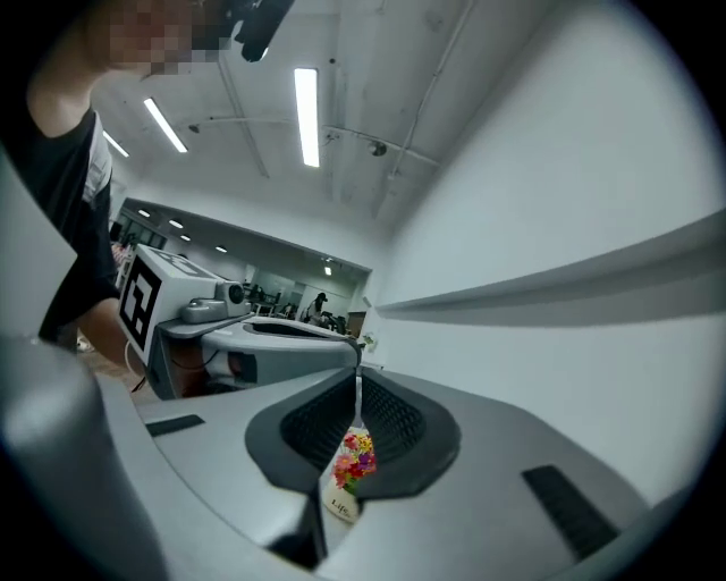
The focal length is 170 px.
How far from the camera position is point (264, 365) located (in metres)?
0.090

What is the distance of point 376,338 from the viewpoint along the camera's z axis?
2.724 meters

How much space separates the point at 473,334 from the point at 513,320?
0.261 metres

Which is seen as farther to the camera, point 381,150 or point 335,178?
point 335,178

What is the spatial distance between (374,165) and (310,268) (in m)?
2.993

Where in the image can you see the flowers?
[354,456]

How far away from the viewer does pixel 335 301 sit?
443.8cm

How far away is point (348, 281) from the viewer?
4554 mm

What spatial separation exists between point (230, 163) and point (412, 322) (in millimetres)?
4860

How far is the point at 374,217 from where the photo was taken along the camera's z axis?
10.655ft

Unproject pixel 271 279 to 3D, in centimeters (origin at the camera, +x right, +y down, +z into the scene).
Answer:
(-235.2, -14.0, 436.7)

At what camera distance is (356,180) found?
2.631 meters

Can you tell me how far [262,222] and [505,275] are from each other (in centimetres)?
362.3

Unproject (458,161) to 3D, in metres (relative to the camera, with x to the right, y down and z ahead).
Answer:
(0.897, -1.099, 1.203)

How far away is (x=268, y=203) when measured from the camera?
9.907 feet

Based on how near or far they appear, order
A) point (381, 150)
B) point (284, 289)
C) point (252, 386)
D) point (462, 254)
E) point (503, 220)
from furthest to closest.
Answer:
1. point (284, 289)
2. point (381, 150)
3. point (462, 254)
4. point (503, 220)
5. point (252, 386)

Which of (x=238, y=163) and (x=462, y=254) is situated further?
(x=238, y=163)

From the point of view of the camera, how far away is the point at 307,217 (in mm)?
3117
